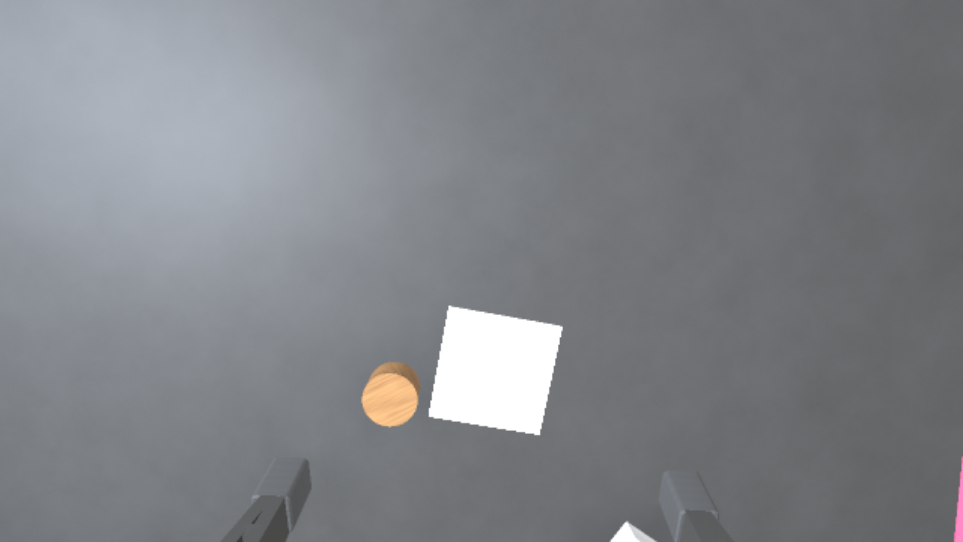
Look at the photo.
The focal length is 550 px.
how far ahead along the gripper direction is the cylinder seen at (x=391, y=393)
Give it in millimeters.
Roughly 220 mm.
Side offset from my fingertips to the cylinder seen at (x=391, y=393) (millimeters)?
Estimate: 71 mm to the left.
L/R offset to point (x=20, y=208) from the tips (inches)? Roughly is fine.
From here, 13 in to the left.
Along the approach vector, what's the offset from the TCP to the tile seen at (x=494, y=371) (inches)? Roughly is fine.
Roughly 10 in ahead of the tips.
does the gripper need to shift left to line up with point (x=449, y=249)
yes
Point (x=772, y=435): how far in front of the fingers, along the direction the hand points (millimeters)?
Approximately 256 mm.
